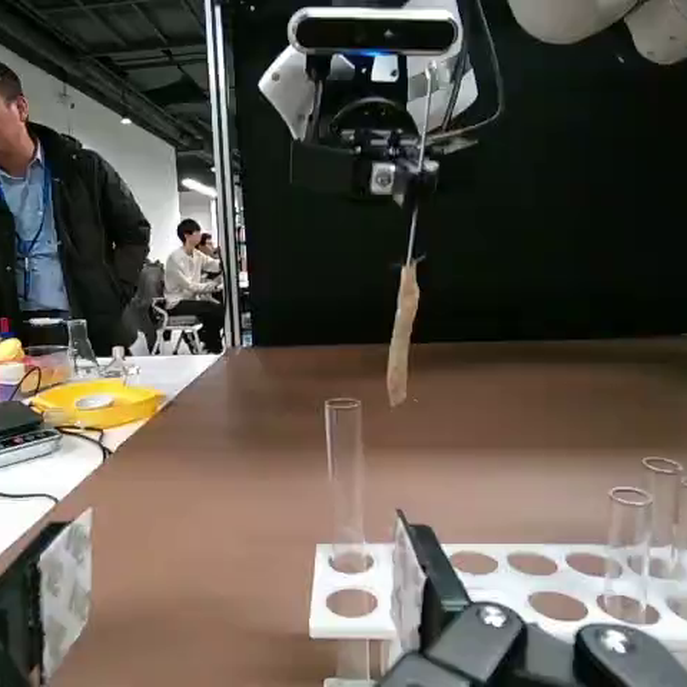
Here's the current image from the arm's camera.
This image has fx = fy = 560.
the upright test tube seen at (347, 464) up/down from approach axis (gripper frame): down 2.4 cm
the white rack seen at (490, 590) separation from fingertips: 15.7 cm
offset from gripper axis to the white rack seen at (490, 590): right 10.7 cm, then down 7.1 cm
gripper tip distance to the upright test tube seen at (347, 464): 13.9 cm
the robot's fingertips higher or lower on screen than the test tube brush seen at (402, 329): lower
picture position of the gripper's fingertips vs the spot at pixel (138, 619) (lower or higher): higher
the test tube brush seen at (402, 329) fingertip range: 35.5 cm
